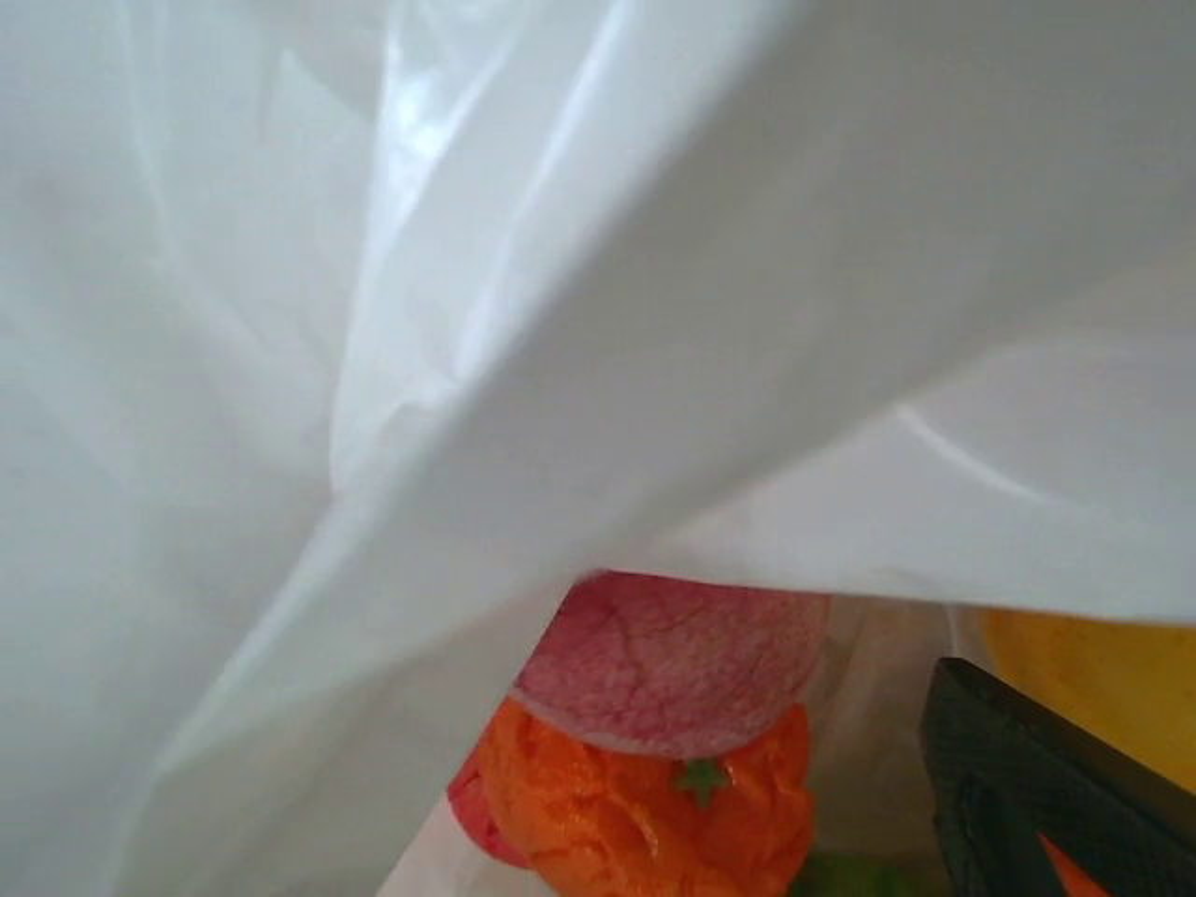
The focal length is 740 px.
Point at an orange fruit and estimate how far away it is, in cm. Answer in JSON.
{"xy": [608, 823], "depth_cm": 12.1}
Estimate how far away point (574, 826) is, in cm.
12.2
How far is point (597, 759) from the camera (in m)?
0.12
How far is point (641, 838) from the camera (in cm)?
12.1
